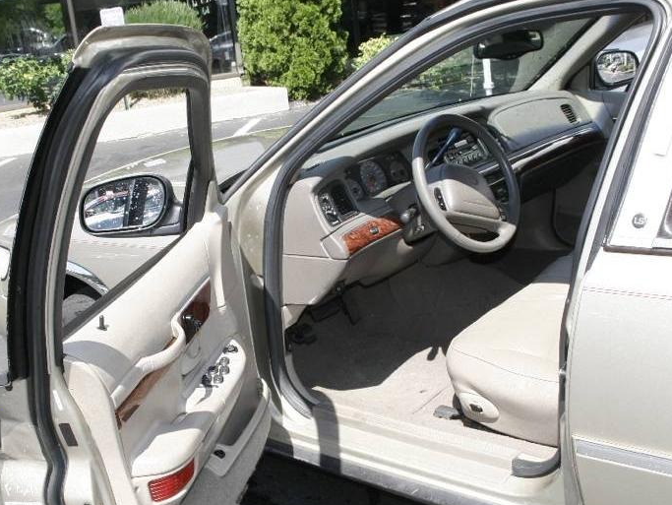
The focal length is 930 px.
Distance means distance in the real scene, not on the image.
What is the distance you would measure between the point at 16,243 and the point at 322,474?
1934mm

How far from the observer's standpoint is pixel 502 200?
3.70 metres

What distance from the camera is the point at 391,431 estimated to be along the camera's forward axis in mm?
2862

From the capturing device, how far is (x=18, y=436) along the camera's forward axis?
2.03 m

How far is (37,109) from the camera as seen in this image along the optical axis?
1385 centimetres

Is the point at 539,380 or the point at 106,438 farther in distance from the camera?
the point at 539,380

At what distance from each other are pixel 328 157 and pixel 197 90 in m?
1.11

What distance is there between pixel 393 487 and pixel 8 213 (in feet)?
21.9

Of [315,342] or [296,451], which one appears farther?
[315,342]

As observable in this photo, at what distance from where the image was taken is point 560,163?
4.05m

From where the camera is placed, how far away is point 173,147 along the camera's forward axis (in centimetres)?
1091

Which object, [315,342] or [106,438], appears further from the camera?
[315,342]

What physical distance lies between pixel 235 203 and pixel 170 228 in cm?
29

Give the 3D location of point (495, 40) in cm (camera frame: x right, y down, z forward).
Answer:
(57, -75, 337)

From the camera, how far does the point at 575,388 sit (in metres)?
2.15

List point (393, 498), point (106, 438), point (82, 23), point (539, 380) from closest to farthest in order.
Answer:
point (106, 438)
point (539, 380)
point (393, 498)
point (82, 23)

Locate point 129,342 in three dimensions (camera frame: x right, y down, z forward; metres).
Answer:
(-0.51, 0.22, 2.25)

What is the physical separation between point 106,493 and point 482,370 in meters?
1.27

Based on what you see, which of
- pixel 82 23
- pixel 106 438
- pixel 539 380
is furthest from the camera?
pixel 82 23

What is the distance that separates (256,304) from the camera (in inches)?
121

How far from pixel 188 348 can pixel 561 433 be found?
100 cm

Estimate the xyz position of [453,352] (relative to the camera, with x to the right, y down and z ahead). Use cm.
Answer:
(37, 32, 296)

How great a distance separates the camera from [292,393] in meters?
3.05
